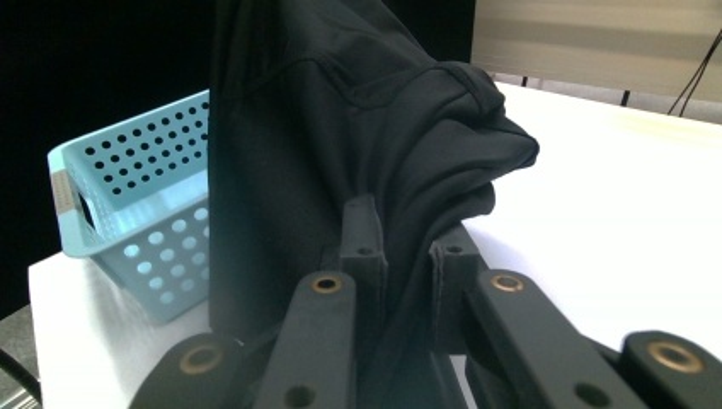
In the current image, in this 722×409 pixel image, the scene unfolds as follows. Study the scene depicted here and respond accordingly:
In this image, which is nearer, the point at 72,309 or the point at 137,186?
the point at 72,309

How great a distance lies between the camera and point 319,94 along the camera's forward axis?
0.520ft

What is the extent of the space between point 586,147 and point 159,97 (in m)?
1.032

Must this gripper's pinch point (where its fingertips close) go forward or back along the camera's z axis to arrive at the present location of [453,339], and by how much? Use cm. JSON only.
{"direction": "back", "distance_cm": 2.8}

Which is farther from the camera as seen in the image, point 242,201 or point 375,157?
point 242,201

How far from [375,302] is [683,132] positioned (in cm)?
44.7

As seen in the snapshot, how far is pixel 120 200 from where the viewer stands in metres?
0.390

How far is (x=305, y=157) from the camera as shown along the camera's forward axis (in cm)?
16.3

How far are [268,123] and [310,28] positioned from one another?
0.050 metres

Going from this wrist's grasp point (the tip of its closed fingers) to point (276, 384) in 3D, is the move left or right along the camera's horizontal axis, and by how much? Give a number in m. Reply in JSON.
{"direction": "left", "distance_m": 0.020}

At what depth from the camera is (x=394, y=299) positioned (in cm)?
9.8

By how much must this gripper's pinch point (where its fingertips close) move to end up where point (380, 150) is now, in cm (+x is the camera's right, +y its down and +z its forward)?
(-0.1, -2.6, 2.5)

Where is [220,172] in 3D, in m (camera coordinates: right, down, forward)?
(-0.066, -0.015, 0.173)

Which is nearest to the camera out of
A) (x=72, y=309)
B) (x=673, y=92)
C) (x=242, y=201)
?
(x=242, y=201)

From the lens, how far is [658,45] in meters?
1.114

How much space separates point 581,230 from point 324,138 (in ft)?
0.731

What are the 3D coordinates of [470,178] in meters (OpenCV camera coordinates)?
(0.031, -0.007, 0.104)

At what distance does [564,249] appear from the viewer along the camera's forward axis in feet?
0.865

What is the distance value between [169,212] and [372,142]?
0.502 ft

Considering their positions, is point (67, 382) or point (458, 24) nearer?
point (67, 382)

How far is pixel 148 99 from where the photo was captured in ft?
3.261

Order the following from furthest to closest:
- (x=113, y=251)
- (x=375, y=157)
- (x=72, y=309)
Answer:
1. (x=72, y=309)
2. (x=113, y=251)
3. (x=375, y=157)

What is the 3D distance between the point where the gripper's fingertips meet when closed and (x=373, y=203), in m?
0.012

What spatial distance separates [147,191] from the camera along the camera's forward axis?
0.402 metres

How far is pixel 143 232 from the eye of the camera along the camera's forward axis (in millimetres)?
223

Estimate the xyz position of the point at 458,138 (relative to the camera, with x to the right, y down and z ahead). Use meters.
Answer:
(0.032, -0.021, 0.122)

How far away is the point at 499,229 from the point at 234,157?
0.209 m
